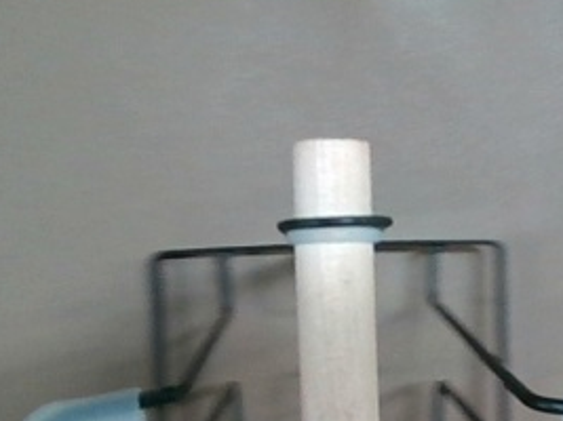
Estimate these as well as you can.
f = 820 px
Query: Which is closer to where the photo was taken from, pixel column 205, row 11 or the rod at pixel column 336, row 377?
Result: the rod at pixel column 336, row 377
